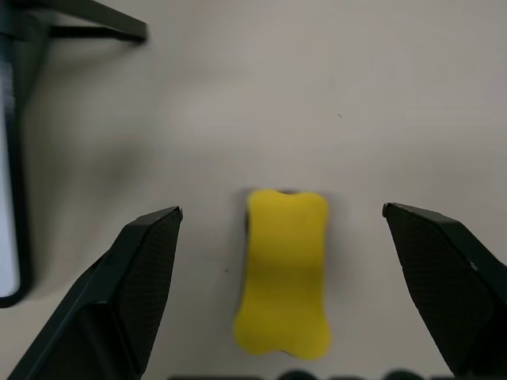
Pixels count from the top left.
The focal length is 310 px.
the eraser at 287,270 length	6.9 cm
